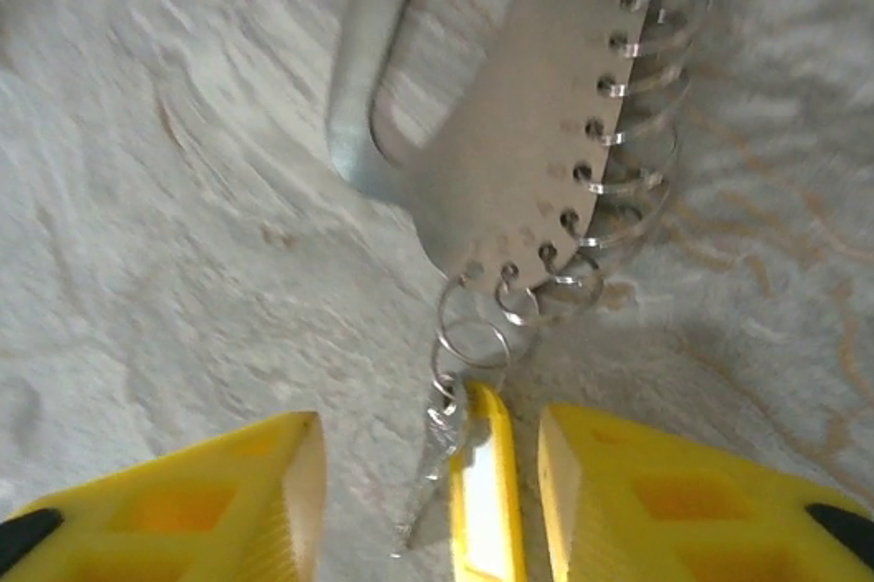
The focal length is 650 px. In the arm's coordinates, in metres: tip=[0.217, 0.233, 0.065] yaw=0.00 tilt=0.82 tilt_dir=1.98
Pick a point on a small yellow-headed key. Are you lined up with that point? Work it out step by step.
Small yellow-headed key: pixel (484, 493)
Going straight down, the gripper lands at: (518, 424)
Gap right in the image ≈ -0.008 m
Gap up in the image ≈ -0.014 m
Image right, in the arm's axes = (cos(yaw), sin(yaw)) = (cos(0.00), sin(0.00)) = (1.000, 0.000)
Image up, in the arm's axes = (-sin(yaw), cos(yaw)) = (0.000, 1.000)
Move = gap right * image right + gap up * image up = -0.008 * (1.000, 0.000) + (-0.014) * (0.000, 1.000) = (-0.008, -0.014) m
Target = tip + move = (0.217, 0.233) + (-0.008, -0.014) = (0.209, 0.219) m
Length of the move = sqrt((-0.008)^2 + (-0.014)^2) = 0.016 m
Lined up (within 0.02 m)? 0.016 < 0.02, so yes
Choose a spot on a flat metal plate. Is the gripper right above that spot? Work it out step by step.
Flat metal plate: pixel (531, 113)
Going straight down, the gripper lands at: (518, 424)
Gap right in the image ≈ 0.007 m
Gap up in the image ≈ 0.070 m
Image right, in the arm's axes = (cos(yaw), sin(yaw)) = (cos(0.00), sin(0.00)) = (1.000, 0.000)
Image up, in the arm's axes = (-sin(yaw), cos(yaw)) = (0.000, 1.000)
Move = gap right * image right + gap up * image up = 0.007 * (1.000, 0.000) + 0.070 * (0.000, 1.000) = (0.007, 0.070) m
Target = tip + move = (0.217, 0.233) + (0.007, 0.070) = (0.224, 0.303) m
Length of the move = sqrt(0.007^2 + 0.070^2) = 0.070 m
Lined up (within 0.02 m)? 0.070 >= 0.02, so no
